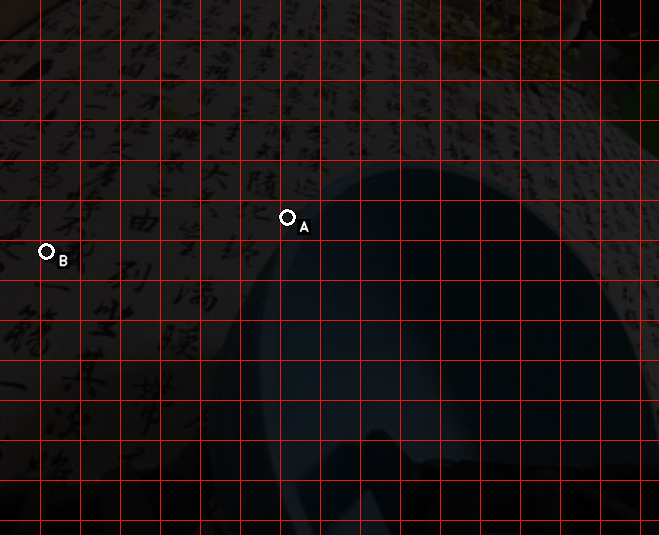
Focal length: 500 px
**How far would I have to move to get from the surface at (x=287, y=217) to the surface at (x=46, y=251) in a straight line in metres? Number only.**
0.140

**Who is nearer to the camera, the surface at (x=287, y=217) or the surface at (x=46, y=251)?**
surface at (x=46, y=251)

